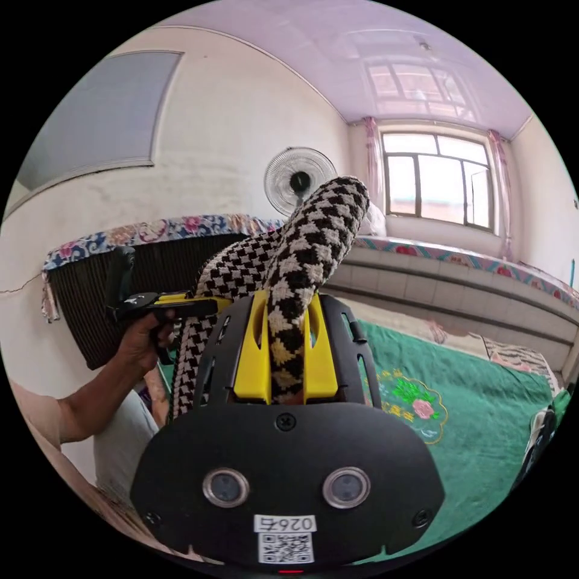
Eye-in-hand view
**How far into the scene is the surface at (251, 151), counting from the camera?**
1.27 meters

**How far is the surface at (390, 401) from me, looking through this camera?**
0.43 meters

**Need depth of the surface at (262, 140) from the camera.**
1.33 meters

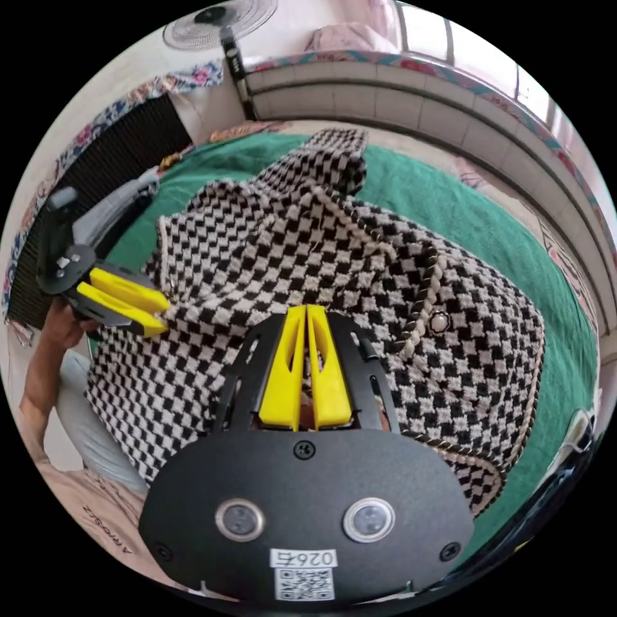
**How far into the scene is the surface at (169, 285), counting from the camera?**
0.25 meters

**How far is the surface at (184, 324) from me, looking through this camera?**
0.22 meters

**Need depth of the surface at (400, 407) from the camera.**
0.16 meters

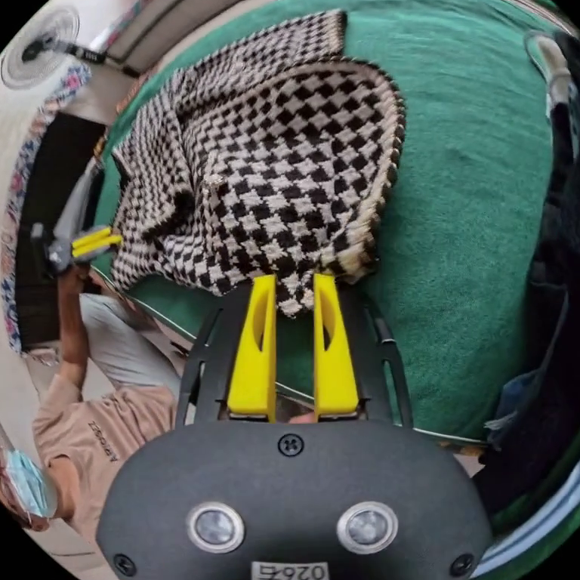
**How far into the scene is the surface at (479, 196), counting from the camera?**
0.14 meters

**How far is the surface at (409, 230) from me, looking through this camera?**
0.18 meters

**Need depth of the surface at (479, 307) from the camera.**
0.15 meters

